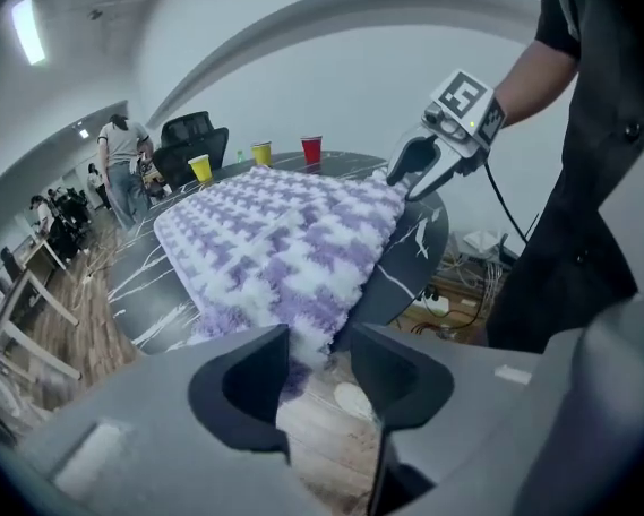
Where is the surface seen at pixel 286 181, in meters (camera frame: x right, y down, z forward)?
(-0.078, -0.169, 0.350)

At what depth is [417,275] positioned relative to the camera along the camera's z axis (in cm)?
16.4

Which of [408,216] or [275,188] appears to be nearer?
[408,216]

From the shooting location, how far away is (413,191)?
215 millimetres

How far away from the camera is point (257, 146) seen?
0.469 metres

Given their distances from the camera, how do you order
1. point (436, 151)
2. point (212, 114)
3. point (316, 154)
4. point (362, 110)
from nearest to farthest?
point (436, 151)
point (316, 154)
point (362, 110)
point (212, 114)

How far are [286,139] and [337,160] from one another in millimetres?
785

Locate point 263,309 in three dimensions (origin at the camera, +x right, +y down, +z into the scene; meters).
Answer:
(-0.041, 0.037, 0.115)

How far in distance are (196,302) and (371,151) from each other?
3.264 ft

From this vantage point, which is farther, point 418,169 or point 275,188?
point 275,188

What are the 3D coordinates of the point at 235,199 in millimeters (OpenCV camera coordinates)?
(-170, -113, 301)

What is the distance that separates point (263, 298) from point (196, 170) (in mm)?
633

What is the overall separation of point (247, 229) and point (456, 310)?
3.765 feet

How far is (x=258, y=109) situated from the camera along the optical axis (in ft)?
3.062

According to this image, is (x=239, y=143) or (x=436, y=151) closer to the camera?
(x=436, y=151)

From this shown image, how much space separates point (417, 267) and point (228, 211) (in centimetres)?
30.3

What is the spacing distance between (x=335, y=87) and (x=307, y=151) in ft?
1.929

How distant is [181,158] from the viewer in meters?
0.684

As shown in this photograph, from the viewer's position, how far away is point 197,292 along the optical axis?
0.165m

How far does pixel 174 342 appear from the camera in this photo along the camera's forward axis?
129mm

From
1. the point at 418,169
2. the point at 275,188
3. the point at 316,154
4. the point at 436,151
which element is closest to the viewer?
the point at 436,151

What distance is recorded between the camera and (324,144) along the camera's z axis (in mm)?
918

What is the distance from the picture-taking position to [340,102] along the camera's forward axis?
2.288ft
